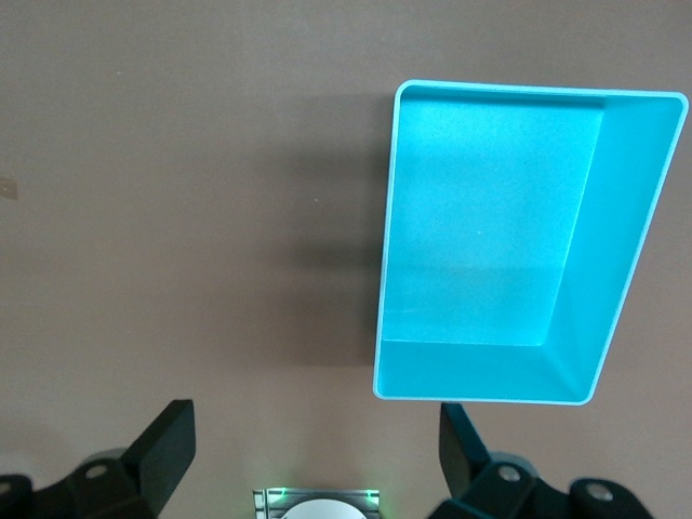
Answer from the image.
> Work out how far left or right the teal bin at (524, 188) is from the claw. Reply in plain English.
For the teal bin: 21.0 centimetres to the right.
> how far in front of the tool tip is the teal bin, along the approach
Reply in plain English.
That'd be 31.3 centimetres.
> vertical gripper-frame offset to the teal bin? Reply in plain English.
That's 10.5 centimetres up, gripper frame.
